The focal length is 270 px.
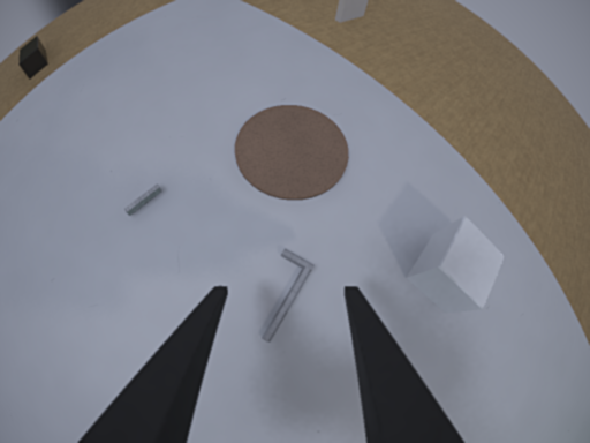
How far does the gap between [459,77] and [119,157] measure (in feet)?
7.843

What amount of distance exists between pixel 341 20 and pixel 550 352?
93.80 inches

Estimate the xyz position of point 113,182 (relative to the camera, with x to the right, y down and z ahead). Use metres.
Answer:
(-0.167, -0.035, 0.208)

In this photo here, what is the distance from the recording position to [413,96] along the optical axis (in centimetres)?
152.8

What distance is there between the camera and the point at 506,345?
0.186m

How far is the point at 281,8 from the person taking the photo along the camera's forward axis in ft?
5.901

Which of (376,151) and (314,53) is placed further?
(314,53)

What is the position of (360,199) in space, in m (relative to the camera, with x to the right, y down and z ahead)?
(0.055, -0.019, 0.222)

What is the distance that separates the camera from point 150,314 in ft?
0.576

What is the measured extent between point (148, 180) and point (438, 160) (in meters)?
0.279

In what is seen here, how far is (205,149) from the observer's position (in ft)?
0.741

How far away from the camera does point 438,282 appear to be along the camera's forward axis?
0.555 ft

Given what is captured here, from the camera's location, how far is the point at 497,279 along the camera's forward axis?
0.208 metres

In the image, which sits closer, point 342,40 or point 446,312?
point 446,312

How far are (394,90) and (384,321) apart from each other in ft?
5.647

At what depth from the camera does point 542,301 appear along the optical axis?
8.01 inches

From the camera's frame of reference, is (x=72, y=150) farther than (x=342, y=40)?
No

